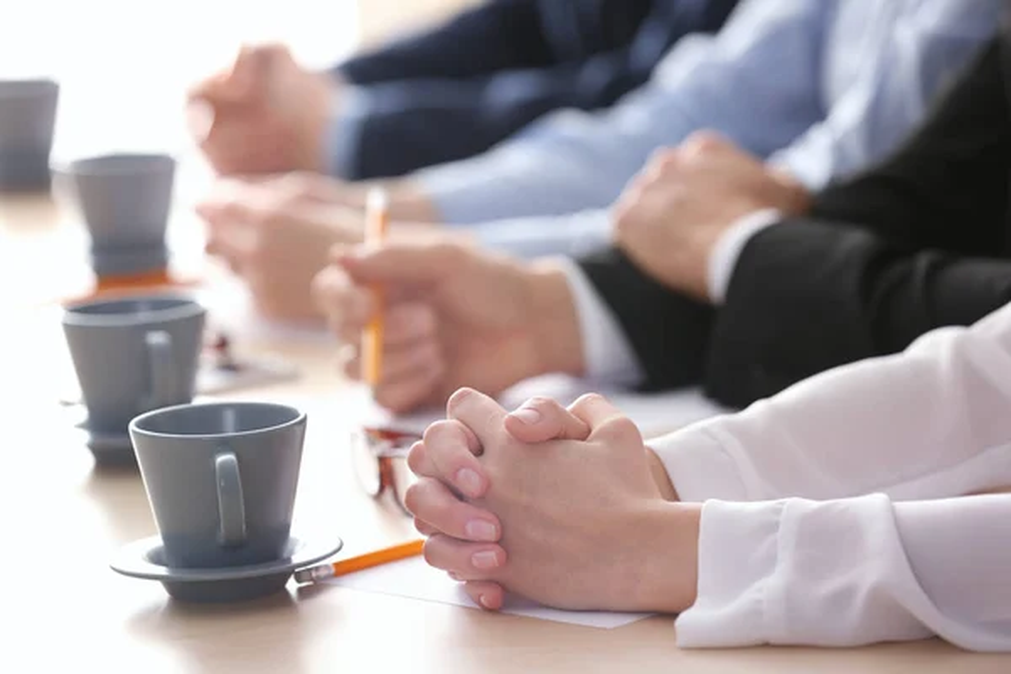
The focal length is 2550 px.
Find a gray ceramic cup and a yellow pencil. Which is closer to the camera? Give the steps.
Gray ceramic cup: at (221, 481), depth ≈ 139.7 cm
Yellow pencil: at (376, 322), depth ≈ 199.0 cm
Comparison: 139.7 < 199.0
Answer: gray ceramic cup
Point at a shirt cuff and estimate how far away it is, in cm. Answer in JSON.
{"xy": [733, 577], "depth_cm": 137.7}
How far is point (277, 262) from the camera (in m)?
2.299
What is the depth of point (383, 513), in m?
1.590
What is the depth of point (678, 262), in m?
2.078
